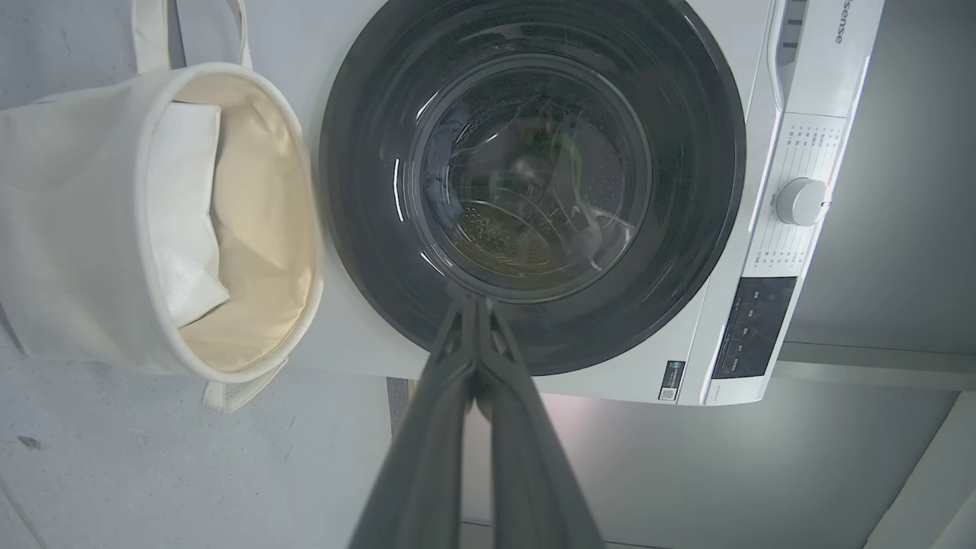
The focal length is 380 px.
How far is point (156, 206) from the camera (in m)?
0.361
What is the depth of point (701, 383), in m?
0.532
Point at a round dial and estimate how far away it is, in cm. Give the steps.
Pixel: (801, 202)
Edge pixels: (795, 224), (803, 177)
Span in pixels = √((803 − 795)² + (224 − 177)²) = 48 px
Actual span ≈ 5.6 cm
Depth = focal length × actual span / span in pixels = 380 × 5.6 / 48 = 44.3 cm
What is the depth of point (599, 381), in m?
0.547
